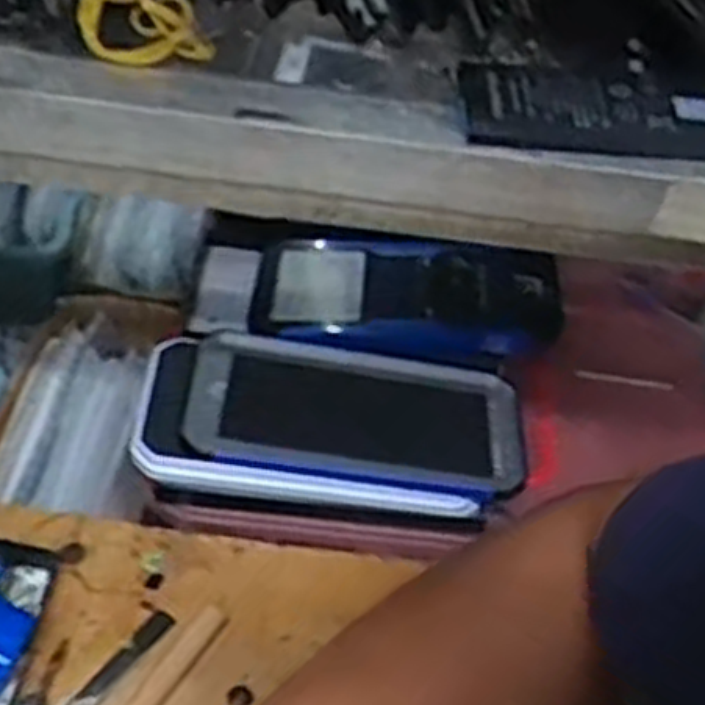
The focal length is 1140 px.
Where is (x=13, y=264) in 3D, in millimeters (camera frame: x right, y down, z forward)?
(-241, -62, 807)

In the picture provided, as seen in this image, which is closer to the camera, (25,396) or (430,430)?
(430,430)

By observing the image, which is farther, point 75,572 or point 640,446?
point 640,446

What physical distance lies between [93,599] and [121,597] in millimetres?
13

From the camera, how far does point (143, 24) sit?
41.8 cm

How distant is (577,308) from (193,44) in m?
0.335

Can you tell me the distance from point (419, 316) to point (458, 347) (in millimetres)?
28

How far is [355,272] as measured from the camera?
63.6 centimetres

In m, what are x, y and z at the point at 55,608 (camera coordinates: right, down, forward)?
(-0.133, 0.115, 0.500)

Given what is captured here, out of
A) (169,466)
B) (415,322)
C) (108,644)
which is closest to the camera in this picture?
(108,644)

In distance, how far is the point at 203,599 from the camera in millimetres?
510

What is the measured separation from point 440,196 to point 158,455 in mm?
231

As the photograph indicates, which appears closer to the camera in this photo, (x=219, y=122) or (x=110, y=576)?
(x=219, y=122)

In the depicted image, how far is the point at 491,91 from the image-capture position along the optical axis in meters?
0.395

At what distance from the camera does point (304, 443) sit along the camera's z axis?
22.72 inches

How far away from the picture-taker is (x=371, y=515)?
572 mm

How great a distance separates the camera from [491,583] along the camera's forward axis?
15.88 inches

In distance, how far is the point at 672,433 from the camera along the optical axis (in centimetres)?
64.9

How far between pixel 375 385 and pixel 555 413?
107 mm

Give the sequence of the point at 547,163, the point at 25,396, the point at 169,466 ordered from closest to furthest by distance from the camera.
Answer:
the point at 547,163 → the point at 169,466 → the point at 25,396

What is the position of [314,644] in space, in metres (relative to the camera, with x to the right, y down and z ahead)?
(-0.017, 0.129, 0.494)

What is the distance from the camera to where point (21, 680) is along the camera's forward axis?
0.460 meters

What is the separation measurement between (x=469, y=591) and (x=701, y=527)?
8.3cm
